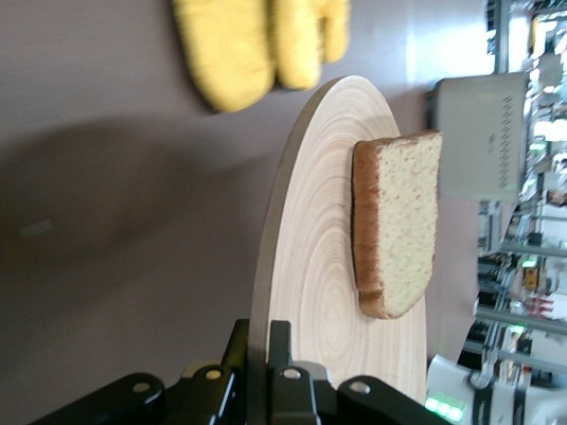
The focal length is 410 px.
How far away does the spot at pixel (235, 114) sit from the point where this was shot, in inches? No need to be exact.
14 inches
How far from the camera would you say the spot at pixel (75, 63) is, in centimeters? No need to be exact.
23 centimeters
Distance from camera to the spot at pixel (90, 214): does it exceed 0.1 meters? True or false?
True
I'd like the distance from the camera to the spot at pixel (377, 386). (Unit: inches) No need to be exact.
4 inches
